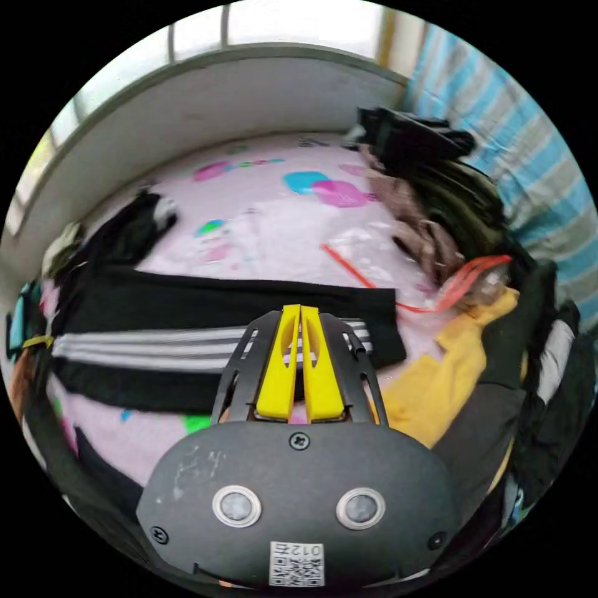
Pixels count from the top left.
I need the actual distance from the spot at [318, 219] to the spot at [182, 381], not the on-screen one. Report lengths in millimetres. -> ~382 mm
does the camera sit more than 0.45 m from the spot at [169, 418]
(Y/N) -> N
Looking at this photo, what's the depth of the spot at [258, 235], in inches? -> ~12.5 in
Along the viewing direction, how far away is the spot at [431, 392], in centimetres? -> ~16.5 cm
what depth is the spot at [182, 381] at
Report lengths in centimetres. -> ~20.3 cm
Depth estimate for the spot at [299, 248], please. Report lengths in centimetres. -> ~30.6 cm
